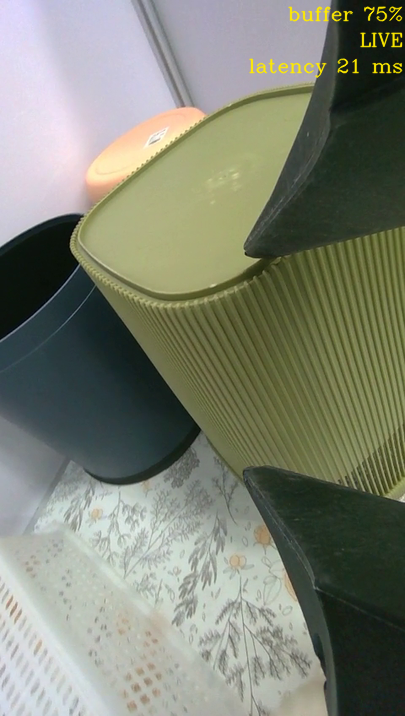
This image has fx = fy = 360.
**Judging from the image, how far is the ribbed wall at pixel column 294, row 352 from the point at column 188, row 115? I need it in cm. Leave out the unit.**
48.2

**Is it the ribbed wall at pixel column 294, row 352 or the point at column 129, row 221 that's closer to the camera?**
ribbed wall at pixel column 294, row 352

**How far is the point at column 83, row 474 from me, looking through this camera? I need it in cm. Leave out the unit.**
52.0

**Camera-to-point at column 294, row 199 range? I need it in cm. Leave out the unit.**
9.6

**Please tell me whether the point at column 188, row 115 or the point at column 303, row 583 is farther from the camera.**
point at column 188, row 115

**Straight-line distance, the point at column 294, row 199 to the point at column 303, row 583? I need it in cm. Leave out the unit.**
9.6

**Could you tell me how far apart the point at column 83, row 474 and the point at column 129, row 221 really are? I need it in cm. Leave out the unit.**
40.0

